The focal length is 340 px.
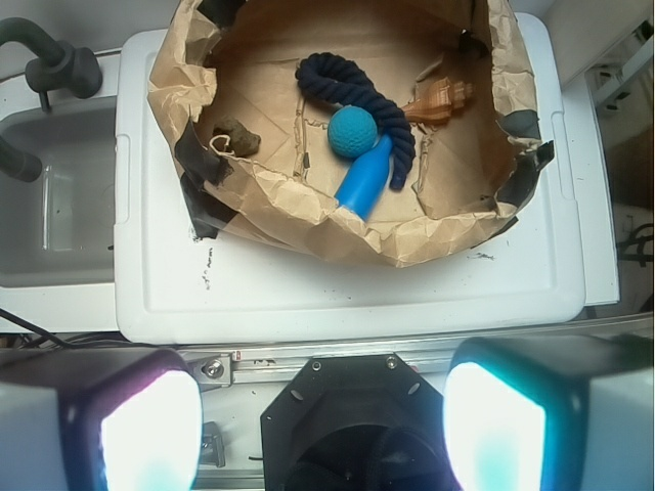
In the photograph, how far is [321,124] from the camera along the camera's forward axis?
29.7cm

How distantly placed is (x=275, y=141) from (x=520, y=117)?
18.9 cm

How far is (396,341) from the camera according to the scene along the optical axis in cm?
28.8

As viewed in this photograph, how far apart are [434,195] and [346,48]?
0.156 meters

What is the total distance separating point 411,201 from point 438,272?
0.066 m

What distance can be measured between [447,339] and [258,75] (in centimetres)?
28.8

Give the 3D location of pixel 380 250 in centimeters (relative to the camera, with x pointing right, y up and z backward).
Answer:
(3.8, 0.0, -18.8)

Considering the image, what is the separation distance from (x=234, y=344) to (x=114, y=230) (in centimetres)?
15.2

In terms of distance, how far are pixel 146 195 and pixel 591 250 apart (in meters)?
0.411

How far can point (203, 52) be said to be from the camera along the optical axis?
21.6 cm

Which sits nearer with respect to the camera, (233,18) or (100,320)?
(233,18)

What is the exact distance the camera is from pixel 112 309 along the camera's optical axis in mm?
311

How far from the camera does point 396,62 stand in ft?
0.972

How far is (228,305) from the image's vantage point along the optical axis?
29.3 centimetres

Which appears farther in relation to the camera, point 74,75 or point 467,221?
point 74,75

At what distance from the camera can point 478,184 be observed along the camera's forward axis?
11.07 inches

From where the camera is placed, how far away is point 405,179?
0.286 m

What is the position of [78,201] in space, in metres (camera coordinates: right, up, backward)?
(-0.238, 0.051, -0.333)

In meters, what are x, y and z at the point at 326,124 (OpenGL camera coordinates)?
(0.014, 0.112, -0.297)

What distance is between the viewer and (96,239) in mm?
328

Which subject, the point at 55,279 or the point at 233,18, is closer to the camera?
the point at 233,18
